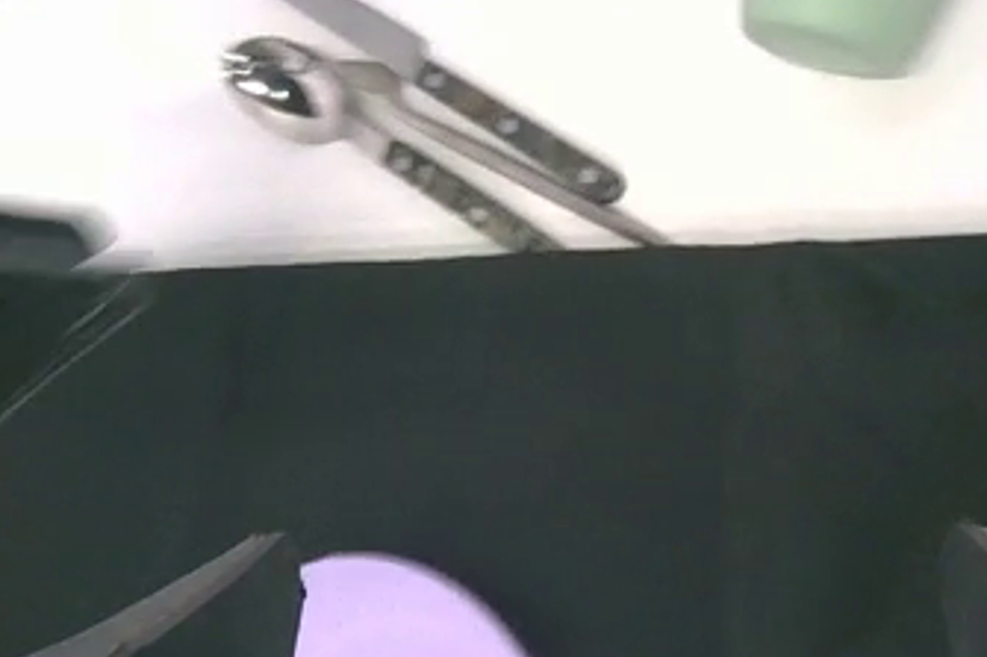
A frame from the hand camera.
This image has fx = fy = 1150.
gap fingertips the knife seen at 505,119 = 34.5 centimeters
